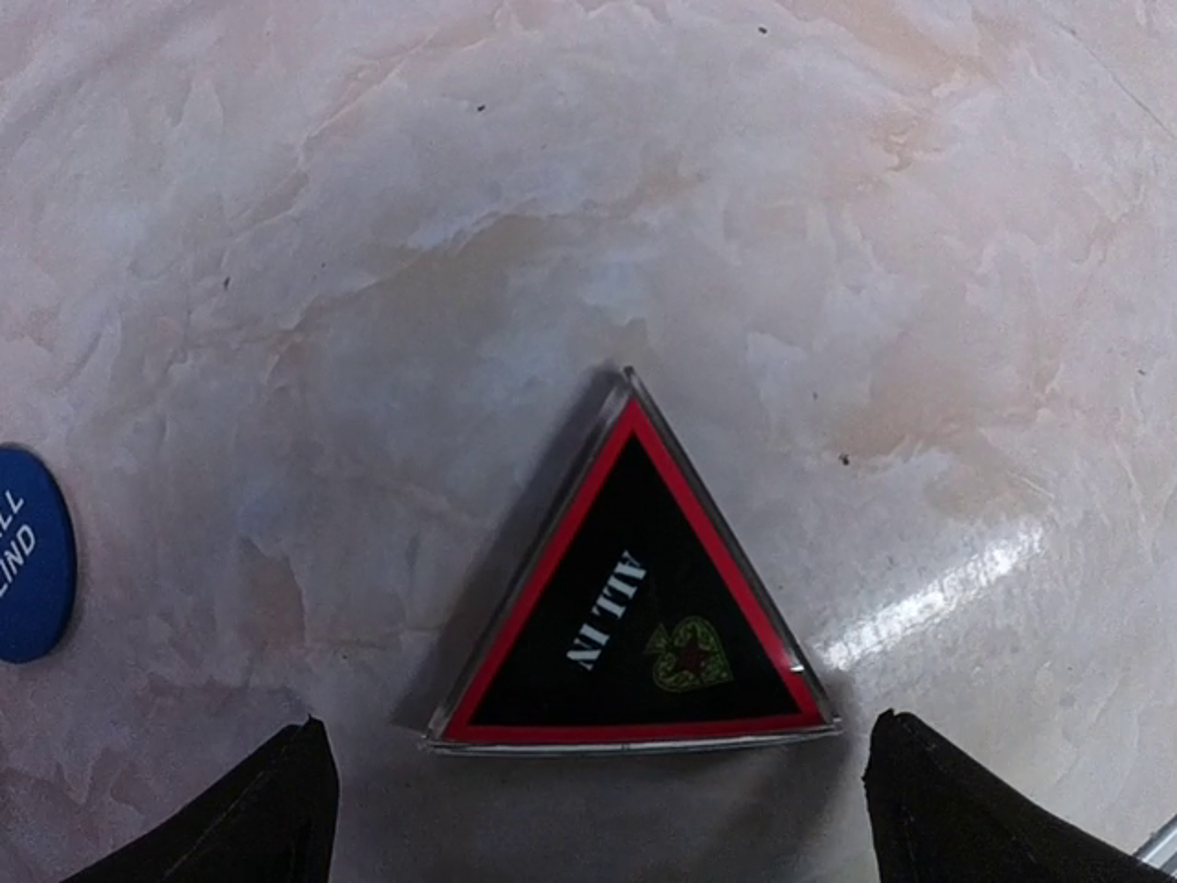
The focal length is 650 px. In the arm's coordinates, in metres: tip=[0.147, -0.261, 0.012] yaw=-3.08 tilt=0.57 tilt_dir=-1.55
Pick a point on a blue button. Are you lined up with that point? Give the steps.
Blue button: at (28, 552)
Going straight down, the gripper lands at: (598, 760)
Error right in the image ≈ -0.121 m
Error up in the image ≈ 0.030 m
Image right, in the arm's axes = (cos(yaw), sin(yaw)) = (cos(-3.08), sin(-3.08)) = (-0.998, -0.062)
Image up, in the arm's axes = (-sin(yaw), cos(yaw)) = (0.062, -0.998)
Move = error right × image right + error up × image up = -0.121 × (-0.998, -0.062) + 0.030 × (0.062, -0.998) = (0.123, -0.022) m
Goal = tip + move = (0.147, -0.261) + (0.123, -0.022) = (0.270, -0.283) m
Length of the move = √(0.123² + (-0.022)²) = 0.125 m
Lined up (within 0.02 m)? 0.125 ≥ 0.02, so no
